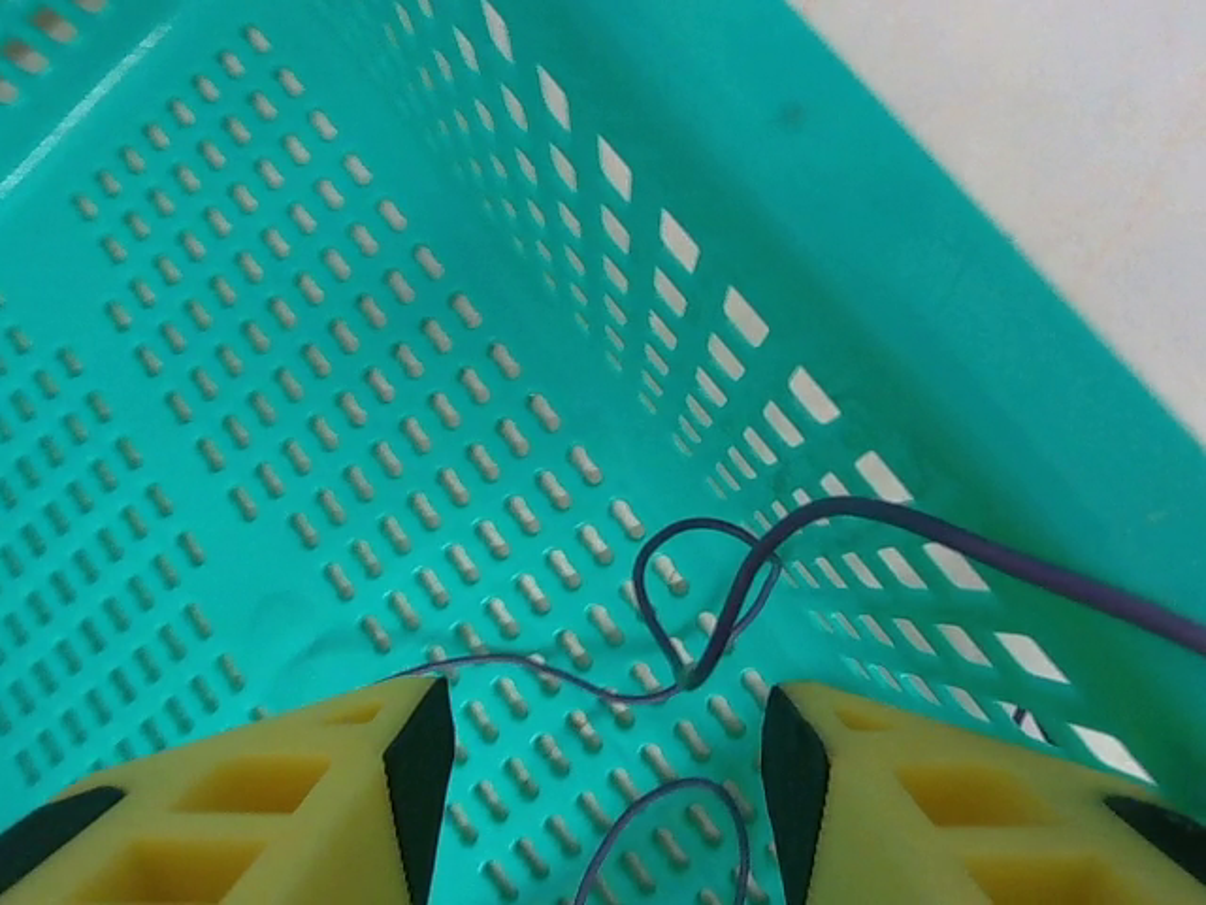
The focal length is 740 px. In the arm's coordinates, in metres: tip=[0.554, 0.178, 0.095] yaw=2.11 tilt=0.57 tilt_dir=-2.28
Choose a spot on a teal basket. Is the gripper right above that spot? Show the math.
Teal basket: pixel (407, 302)
Where the gripper would land: (668, 634)
Offset right in the image ~ -0.059 m
Offset up in the image ~ 0.074 m
Image right, in the arm's axes = (cos(yaw), sin(yaw)) = (cos(2.11), sin(2.11)) = (-0.513, 0.858)
Image up, in the arm's axes = (-sin(yaw), cos(yaw)) = (-0.858, -0.513)
Move = offset right * image right + offset up * image up = -0.059 * (-0.513, 0.858) + 0.074 * (-0.858, -0.513) = (-0.033, -0.089) m
New position = tip + move = (0.554, 0.178) + (-0.033, -0.089) = (0.521, 0.089) m
Distance to move = sqrt((-0.033)**2 + (-0.089)**2) = 0.095 m
Lined up (within 0.02 m)? 0.095 >= 0.02, so no
